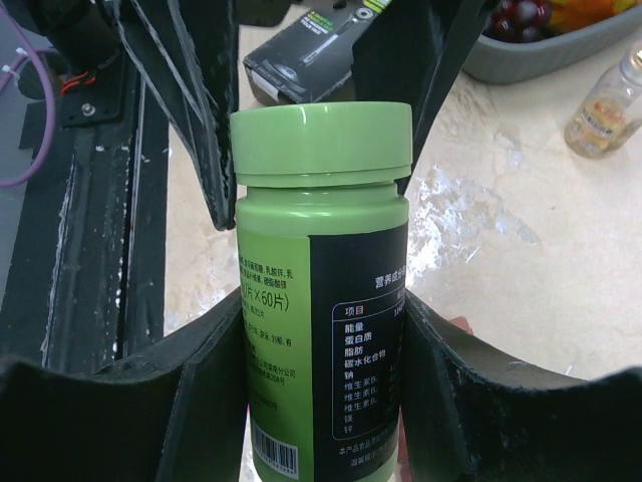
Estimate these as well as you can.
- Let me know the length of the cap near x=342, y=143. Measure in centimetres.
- approx. 4.5cm
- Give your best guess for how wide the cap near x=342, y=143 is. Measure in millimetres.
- approx. 17mm
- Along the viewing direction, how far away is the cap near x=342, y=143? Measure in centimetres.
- approx. 8.7cm
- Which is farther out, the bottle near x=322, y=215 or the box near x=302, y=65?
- the box
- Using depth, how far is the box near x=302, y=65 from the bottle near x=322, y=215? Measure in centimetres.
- approx. 33.4cm
